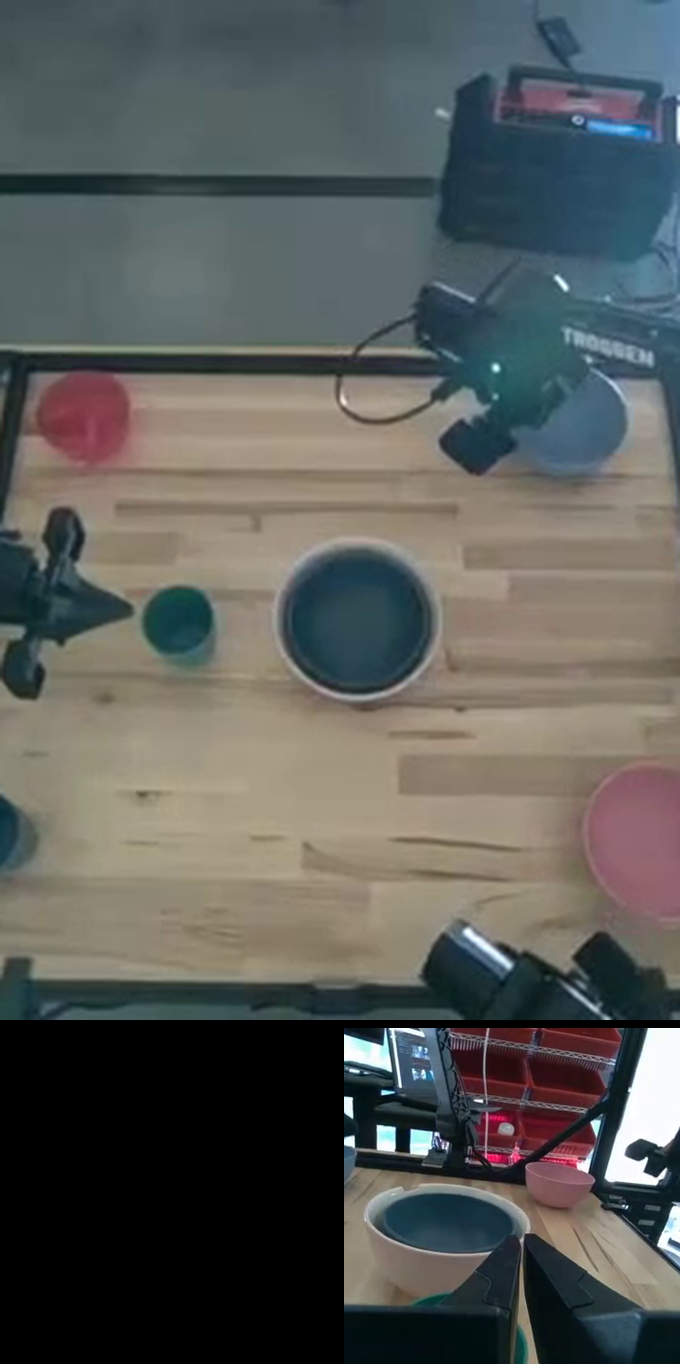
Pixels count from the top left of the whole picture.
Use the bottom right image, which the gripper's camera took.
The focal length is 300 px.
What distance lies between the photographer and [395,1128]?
41.02 inches

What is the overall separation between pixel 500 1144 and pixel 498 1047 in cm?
66.3

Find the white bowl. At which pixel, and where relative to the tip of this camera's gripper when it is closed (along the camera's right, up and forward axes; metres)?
(441,1256), offset (-0.063, -0.032, 0.146)

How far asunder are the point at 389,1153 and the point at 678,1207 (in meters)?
0.832

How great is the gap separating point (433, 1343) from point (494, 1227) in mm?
335

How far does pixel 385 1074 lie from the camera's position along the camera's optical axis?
117.5cm

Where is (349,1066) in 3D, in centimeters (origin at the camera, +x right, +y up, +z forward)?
(-66.5, 52.7, 118.3)

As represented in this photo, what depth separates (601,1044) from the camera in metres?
2.209

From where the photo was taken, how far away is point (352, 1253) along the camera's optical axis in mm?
381

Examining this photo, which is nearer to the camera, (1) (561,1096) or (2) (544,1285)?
(2) (544,1285)

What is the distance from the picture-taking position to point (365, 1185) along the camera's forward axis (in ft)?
1.967

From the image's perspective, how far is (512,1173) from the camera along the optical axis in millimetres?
785

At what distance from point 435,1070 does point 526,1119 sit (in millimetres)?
1740

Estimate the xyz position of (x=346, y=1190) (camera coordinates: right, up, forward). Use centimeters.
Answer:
(-32.0, 1.0, 55.9)

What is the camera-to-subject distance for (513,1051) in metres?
2.132

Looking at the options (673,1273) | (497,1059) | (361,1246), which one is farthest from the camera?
(497,1059)

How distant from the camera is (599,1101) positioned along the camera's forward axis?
0.769 m

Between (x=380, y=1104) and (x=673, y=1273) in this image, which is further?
(x=380, y=1104)
